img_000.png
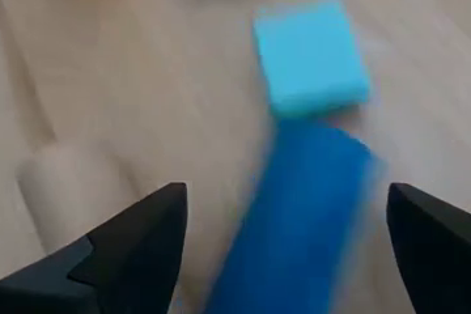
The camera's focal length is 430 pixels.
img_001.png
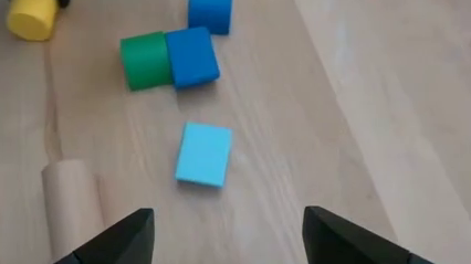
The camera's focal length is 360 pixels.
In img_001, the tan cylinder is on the left.
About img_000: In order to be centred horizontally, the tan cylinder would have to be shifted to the right.
